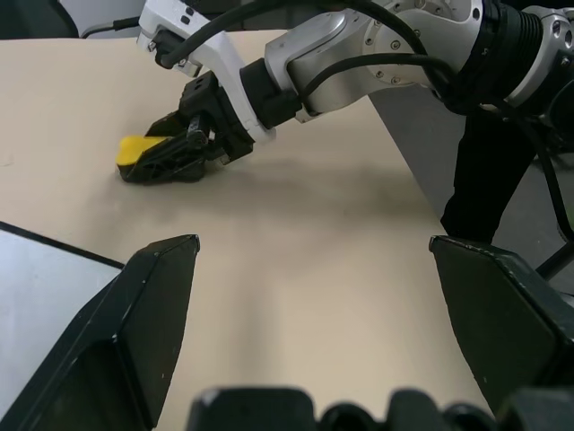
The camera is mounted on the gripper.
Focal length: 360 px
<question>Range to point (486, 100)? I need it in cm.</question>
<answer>Roughly 23.8 centimeters.</answer>
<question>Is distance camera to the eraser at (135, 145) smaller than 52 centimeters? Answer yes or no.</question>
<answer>yes</answer>
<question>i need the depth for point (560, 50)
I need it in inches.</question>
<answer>It's 8.7 inches away.</answer>
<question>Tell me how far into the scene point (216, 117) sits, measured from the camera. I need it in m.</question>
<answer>0.267 meters from the camera.</answer>
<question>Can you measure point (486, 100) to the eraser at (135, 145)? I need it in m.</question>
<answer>I'd say 0.270 meters.</answer>
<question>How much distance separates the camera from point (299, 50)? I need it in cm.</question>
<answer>I'd say 23.9 centimeters.</answer>
